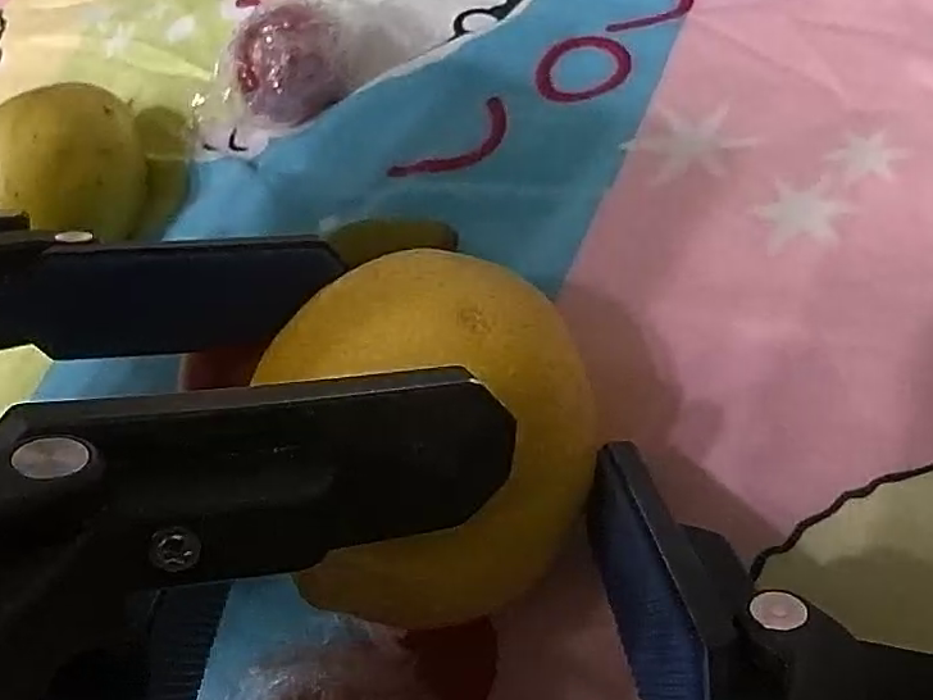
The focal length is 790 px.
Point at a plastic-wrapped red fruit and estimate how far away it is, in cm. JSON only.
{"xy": [283, 50], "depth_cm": 19.5}
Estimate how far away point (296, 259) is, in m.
0.131
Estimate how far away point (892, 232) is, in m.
0.127
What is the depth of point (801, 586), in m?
0.101
